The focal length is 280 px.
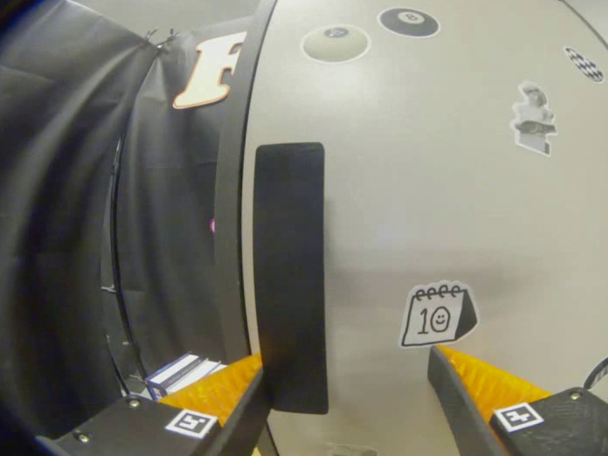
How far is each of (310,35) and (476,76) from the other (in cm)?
10.5

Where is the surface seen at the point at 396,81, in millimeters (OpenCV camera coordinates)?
(45, -92, 128)

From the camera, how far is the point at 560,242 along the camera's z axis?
4.26 inches

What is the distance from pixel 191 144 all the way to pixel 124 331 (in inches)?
24.01

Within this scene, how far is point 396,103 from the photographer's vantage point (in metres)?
0.13

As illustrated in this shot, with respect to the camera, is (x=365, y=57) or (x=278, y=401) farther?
(x=365, y=57)

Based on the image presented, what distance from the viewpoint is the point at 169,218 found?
2.165ft

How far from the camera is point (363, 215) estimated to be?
0.13 meters

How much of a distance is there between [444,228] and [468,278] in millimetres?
32

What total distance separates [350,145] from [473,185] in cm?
6.5

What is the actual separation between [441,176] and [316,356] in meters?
0.11

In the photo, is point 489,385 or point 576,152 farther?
point 576,152

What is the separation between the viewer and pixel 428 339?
12.3 centimetres

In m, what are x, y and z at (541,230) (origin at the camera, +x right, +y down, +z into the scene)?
(0.124, 0.000, 0.111)

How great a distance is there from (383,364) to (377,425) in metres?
0.05

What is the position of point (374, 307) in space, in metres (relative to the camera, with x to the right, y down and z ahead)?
(0.033, 0.044, 0.129)

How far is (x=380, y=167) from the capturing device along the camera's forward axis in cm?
12.9

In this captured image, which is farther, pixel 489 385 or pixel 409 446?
pixel 409 446

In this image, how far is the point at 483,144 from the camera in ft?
0.39

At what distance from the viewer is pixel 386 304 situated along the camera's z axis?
0.419 feet

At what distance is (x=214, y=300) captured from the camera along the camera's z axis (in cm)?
63.2
